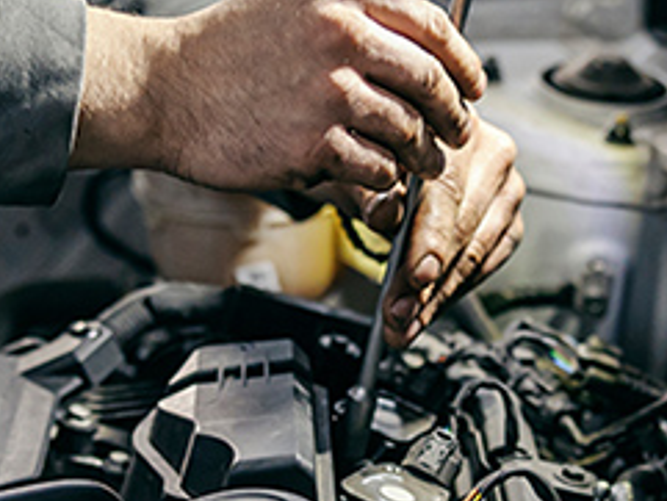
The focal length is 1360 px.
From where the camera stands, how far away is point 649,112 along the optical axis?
133cm

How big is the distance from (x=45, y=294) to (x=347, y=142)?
83 centimetres

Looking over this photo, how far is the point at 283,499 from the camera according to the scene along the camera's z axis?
2.46ft

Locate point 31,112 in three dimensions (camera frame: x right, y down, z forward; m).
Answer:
(-0.18, -0.08, 0.81)

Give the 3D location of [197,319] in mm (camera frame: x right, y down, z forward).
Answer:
(-107, 54, 1079)

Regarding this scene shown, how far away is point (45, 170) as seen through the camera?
83 cm

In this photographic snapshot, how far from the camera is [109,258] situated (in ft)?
5.16

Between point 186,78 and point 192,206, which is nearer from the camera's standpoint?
point 186,78

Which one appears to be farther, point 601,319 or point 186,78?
point 601,319

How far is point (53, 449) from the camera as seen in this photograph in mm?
987

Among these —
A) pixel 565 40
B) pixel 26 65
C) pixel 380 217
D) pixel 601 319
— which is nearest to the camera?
pixel 26 65

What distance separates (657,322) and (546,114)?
249 millimetres

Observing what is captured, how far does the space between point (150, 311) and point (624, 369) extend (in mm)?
370

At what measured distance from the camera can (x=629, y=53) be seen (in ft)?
4.94

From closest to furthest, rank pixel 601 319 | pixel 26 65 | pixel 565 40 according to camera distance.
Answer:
pixel 26 65
pixel 601 319
pixel 565 40

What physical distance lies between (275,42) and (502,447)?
12.2 inches

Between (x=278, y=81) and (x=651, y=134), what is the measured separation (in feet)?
1.81

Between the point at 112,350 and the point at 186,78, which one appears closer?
the point at 186,78

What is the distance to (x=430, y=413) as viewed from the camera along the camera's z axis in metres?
0.98

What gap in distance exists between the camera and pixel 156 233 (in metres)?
1.43

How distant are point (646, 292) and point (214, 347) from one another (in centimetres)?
46

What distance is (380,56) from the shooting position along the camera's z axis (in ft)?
2.74

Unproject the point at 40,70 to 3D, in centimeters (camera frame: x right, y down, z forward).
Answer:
(-17, -11, 81)
